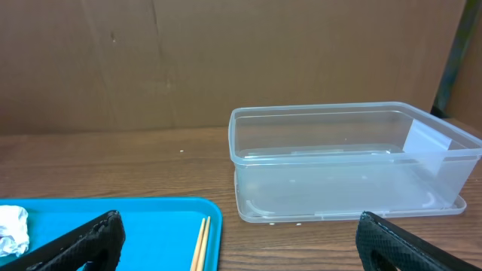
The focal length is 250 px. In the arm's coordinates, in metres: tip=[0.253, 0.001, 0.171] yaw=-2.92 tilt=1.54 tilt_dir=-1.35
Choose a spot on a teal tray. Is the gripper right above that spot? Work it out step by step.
Teal tray: at (161, 219)
Spot straight below the gripper: below the image
Error right in the image ~ -0.118 m
Error up in the image ~ 0.186 m
Image right, in the arm's axes = (cos(yaw), sin(yaw)) = (cos(-2.92), sin(-2.92)) = (-0.976, -0.220)
Image up, in the arm's axes = (-sin(yaw), cos(yaw)) = (0.220, -0.976)
Move = error right * image right + error up * image up = -0.118 * (-0.976, -0.220) + 0.186 * (0.220, -0.976) = (0.156, -0.156) m
Target = tip + move = (0.253, 0.001) + (0.156, -0.156) = (0.409, -0.155) m
Length of the move = sqrt(0.156**2 + (-0.156)**2) = 0.221 m
Lined up (within 0.02 m)? 0.221 >= 0.02, so no
